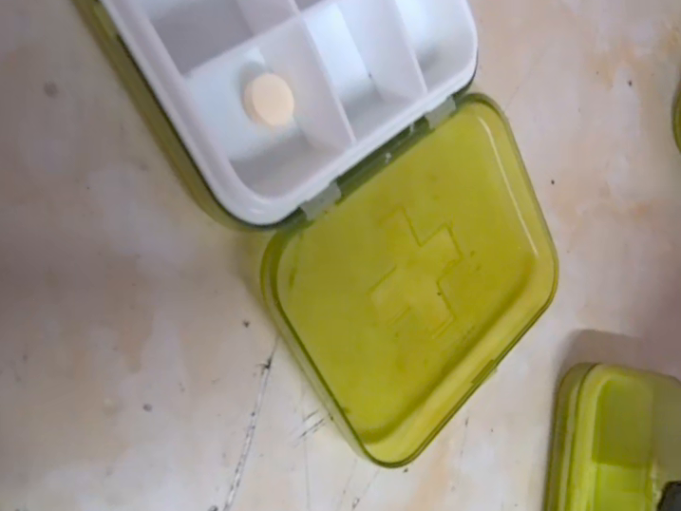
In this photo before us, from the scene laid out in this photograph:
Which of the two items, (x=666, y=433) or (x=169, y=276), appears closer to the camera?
(x=169, y=276)

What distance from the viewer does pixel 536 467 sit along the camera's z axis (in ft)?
0.726

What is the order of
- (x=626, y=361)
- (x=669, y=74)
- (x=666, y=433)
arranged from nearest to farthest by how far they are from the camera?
(x=666, y=433) → (x=626, y=361) → (x=669, y=74)

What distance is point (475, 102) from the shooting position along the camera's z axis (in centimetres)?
19.9

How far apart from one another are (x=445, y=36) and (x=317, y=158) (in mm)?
55

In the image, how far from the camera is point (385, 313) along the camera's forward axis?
0.606ft

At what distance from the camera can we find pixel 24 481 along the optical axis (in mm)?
133

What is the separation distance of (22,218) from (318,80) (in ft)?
0.223

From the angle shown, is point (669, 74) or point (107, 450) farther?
point (669, 74)

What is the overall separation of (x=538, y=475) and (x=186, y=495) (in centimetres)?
13.3

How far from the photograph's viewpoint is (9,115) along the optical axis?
13.9 centimetres

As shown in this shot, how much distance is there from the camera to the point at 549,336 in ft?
0.752

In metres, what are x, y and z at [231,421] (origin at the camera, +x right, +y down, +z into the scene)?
(-0.026, 0.039, 0.158)

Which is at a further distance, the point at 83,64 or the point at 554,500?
the point at 554,500

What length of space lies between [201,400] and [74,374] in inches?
1.11

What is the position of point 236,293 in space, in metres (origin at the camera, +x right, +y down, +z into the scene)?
(-0.024, 0.010, 0.162)

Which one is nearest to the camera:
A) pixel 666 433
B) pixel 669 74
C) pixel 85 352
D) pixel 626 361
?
pixel 85 352

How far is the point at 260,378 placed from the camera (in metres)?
0.163

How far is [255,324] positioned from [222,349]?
0.034 ft

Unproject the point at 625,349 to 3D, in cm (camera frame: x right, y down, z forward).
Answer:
(12.2, 3.7, 25.7)

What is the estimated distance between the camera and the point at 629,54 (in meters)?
0.265

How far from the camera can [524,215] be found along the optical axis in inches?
8.46

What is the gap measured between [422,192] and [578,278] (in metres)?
0.086
